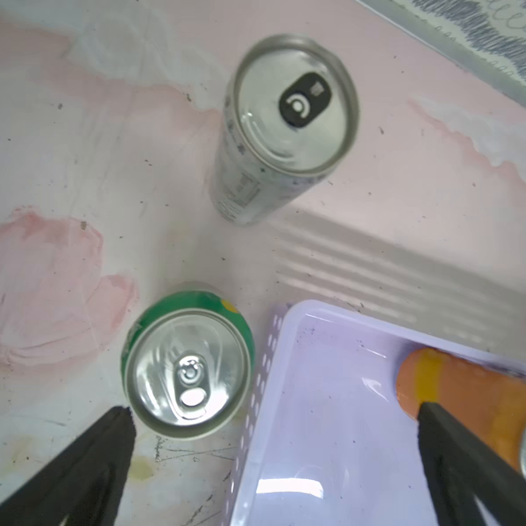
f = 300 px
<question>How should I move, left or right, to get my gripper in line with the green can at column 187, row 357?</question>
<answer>left</answer>
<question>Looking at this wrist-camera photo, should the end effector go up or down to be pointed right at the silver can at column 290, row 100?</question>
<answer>up</answer>
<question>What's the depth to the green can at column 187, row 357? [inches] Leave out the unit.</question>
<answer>5.3</answer>
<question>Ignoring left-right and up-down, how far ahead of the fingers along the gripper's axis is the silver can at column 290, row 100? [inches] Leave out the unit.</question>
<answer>2.8</answer>
